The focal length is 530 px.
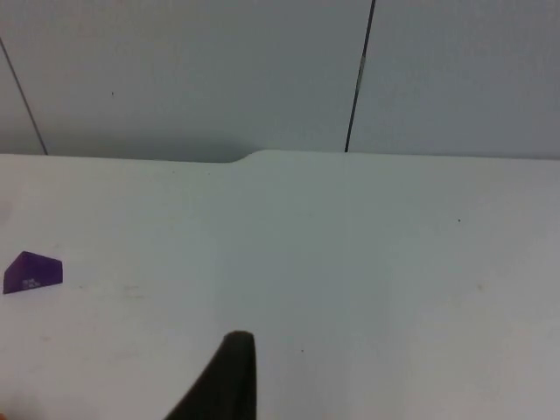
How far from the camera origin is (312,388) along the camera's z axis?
506mm

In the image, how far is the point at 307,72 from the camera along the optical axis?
2.029ft

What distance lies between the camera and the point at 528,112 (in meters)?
0.663

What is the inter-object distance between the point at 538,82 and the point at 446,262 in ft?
0.773

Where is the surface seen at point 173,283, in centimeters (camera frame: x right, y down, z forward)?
(-11.4, 6.4, 57.8)

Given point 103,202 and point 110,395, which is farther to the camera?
point 103,202

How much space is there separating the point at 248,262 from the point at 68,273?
0.640 feet

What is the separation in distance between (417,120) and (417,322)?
264mm

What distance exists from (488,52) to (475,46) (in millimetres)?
17

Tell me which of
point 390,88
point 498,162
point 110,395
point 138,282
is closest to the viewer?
point 110,395

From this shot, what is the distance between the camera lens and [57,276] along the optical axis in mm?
575

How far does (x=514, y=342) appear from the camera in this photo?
54.7 centimetres

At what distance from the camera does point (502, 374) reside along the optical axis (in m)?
0.524

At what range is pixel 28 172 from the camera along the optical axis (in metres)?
0.681

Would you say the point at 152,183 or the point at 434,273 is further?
the point at 152,183

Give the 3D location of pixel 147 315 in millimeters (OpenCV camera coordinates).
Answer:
(-136, 93, 552)

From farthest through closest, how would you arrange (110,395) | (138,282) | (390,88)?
(390,88), (138,282), (110,395)

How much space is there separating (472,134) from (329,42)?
0.238 m

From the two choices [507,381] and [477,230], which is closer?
[507,381]

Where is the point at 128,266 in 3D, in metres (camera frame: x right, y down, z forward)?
(-0.167, 0.046, 0.591)

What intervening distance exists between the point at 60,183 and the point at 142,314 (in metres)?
0.228

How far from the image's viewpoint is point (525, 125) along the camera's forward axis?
0.681 meters

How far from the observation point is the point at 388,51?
23.36 inches
